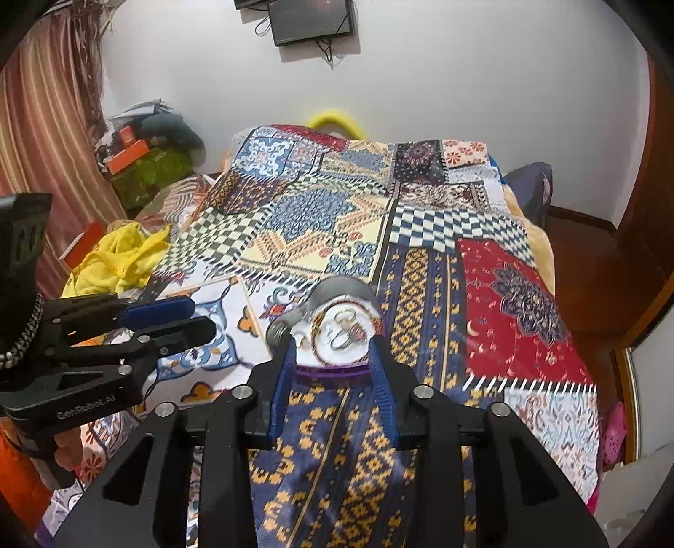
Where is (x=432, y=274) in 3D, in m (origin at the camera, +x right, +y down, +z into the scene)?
(0.108, -0.005, 0.257)

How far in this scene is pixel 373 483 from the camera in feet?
0.438

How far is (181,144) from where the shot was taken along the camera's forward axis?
1373 millimetres

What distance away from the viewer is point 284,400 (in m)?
0.083

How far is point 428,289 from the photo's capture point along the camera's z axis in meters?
0.245

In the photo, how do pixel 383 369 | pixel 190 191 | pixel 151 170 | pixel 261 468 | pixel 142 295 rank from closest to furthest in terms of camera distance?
pixel 383 369
pixel 261 468
pixel 142 295
pixel 190 191
pixel 151 170

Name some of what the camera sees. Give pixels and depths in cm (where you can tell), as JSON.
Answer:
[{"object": "wall screen", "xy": [311, 18]}, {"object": "bedspread", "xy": [421, 261], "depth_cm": 27.3}, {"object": "dish", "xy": [332, 371], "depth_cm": 17.9}]

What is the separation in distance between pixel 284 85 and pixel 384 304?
1.423 meters

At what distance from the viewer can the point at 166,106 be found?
1204mm

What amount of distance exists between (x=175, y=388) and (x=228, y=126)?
165.8 centimetres

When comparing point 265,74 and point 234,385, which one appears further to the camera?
point 265,74

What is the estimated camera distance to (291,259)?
0.308 m

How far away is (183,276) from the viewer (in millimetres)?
291

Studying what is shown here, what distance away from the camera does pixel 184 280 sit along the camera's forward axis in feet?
0.945

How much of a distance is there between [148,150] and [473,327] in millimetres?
1737

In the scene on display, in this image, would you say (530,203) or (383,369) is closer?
(383,369)

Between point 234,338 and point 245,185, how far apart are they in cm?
42.9

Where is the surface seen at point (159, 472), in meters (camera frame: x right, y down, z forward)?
(-0.042, 0.048, 0.040)
